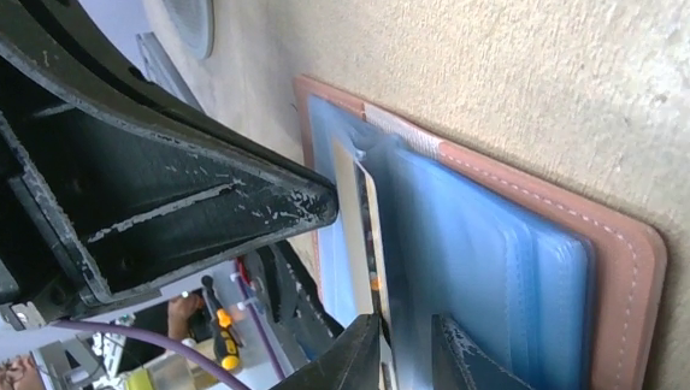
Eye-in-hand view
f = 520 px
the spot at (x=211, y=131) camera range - 183 millimeters
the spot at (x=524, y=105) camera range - 97 millimeters
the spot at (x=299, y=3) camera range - 184 millimeters
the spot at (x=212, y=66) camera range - 355 millimeters
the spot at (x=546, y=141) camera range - 94 millimeters
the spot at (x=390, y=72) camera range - 141 millimeters
